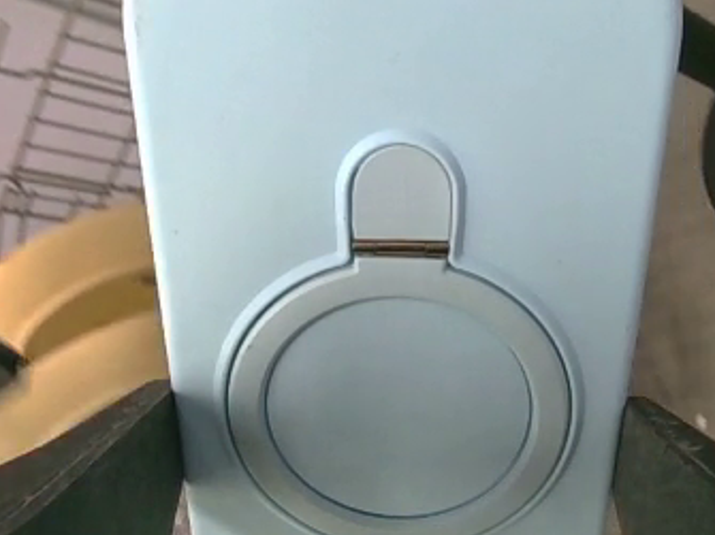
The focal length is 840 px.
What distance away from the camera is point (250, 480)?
0.14 metres

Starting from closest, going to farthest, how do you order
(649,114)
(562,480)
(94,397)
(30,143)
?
(649,114)
(562,480)
(94,397)
(30,143)

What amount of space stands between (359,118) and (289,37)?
0.01 m

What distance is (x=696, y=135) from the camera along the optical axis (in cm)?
37.0

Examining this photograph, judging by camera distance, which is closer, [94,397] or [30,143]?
[94,397]

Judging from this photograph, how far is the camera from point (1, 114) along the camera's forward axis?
868mm

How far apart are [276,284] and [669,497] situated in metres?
0.06

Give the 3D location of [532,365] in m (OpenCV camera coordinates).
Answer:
(0.027, 0.015, 0.127)

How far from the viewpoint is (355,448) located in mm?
137

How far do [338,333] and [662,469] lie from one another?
52 mm

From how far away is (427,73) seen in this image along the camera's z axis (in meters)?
0.12

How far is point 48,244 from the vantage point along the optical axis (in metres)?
0.51

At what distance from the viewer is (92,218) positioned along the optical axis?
522 millimetres

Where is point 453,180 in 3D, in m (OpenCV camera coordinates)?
(0.014, -0.012, 0.118)

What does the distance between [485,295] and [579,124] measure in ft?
0.09

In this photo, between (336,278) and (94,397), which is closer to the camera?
(336,278)

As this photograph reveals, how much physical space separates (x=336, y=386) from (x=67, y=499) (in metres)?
0.05

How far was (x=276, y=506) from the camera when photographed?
0.14 meters

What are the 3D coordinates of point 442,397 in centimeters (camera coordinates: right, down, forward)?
(1.4, 2.1, 13.2)

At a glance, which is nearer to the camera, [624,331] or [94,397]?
[624,331]

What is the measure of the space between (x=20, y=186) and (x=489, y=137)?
813 millimetres

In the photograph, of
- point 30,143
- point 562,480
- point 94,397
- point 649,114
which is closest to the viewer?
point 649,114

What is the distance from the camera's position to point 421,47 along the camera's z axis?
114 mm
